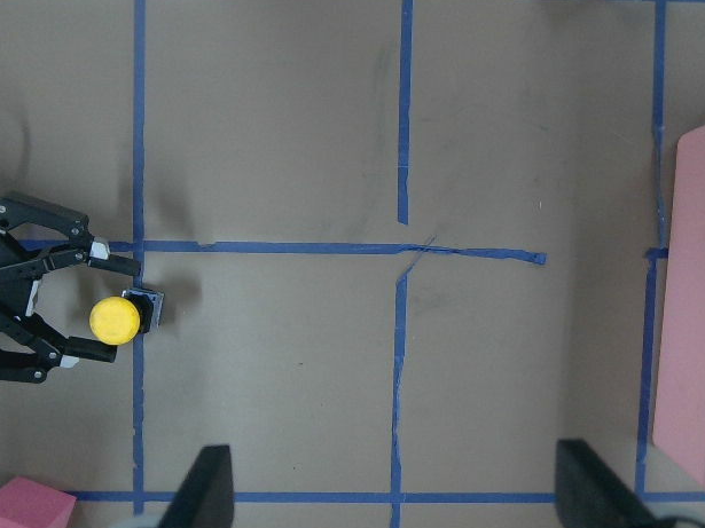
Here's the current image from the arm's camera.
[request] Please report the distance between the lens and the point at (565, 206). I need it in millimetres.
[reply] 490
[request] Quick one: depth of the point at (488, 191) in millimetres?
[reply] 487
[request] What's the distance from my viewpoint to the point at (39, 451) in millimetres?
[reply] 486
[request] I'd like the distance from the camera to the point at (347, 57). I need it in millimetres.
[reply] 477
